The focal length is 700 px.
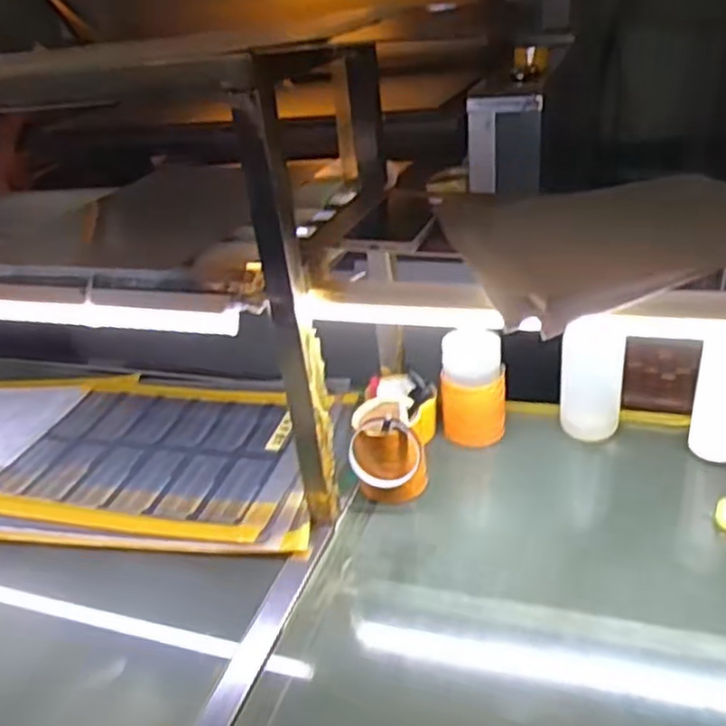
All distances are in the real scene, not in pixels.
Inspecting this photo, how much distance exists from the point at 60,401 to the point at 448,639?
0.673m

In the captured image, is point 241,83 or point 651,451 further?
point 651,451

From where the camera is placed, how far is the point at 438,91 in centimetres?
174.8

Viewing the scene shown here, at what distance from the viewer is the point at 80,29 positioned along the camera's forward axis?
2.432 metres

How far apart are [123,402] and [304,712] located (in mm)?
588

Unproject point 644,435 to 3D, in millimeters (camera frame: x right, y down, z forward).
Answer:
(349, 92, 864)

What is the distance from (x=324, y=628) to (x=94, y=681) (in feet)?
0.723

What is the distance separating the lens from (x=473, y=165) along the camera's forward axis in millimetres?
1563

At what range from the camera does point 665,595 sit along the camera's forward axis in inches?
26.40

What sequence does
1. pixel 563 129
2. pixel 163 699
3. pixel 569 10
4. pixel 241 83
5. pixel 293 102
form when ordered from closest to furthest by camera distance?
pixel 241 83
pixel 163 699
pixel 293 102
pixel 569 10
pixel 563 129

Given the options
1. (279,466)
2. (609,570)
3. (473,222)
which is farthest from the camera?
(473,222)

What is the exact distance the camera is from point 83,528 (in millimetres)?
788

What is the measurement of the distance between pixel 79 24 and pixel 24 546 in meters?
2.200

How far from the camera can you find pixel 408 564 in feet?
2.412

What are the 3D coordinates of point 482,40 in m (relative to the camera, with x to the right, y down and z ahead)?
(0.296, -0.796, 1.749)

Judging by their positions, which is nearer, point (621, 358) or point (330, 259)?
point (330, 259)

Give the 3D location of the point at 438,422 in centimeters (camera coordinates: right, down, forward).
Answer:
(9.9, 7.9, 91.1)

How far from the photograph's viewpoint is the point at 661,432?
0.862 m

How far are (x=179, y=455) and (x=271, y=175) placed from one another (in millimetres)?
435

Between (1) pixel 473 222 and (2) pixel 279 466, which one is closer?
(2) pixel 279 466

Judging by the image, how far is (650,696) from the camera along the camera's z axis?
57.6cm

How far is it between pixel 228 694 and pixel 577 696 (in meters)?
0.299

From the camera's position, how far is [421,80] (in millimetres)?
1722
